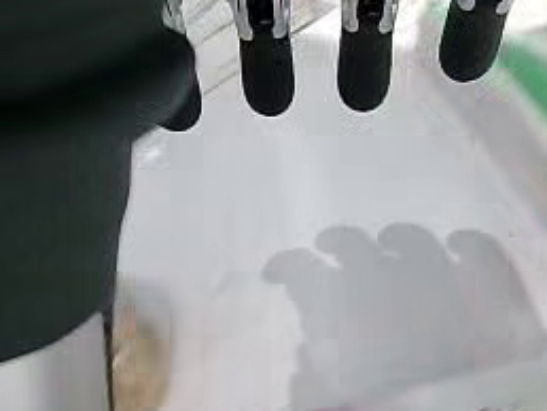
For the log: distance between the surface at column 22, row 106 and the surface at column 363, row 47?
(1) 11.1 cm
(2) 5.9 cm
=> 1
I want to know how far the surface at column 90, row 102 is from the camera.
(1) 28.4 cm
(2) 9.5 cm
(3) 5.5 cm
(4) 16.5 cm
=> 3
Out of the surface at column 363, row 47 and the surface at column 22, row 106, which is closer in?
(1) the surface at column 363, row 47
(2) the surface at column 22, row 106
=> 2
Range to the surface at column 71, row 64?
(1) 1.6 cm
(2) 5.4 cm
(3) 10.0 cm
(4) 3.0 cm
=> 2
